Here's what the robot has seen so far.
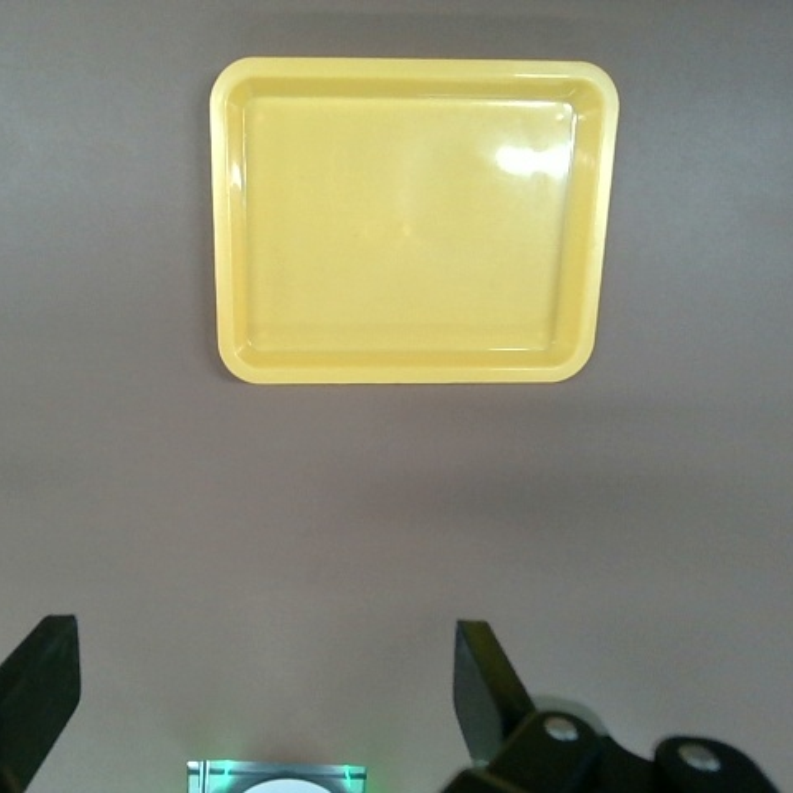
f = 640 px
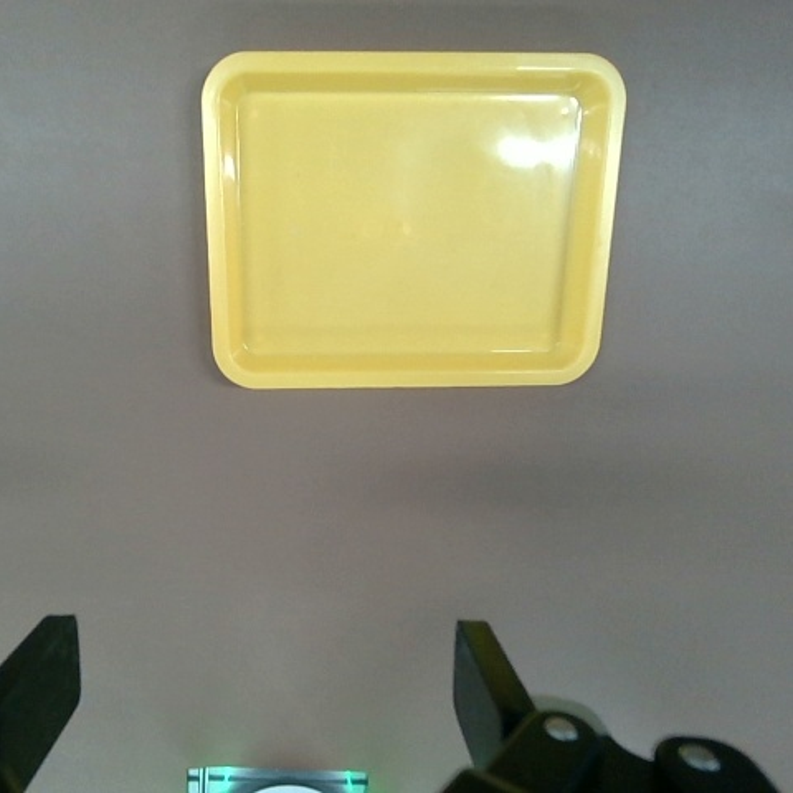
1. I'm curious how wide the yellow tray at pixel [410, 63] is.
33.5 centimetres
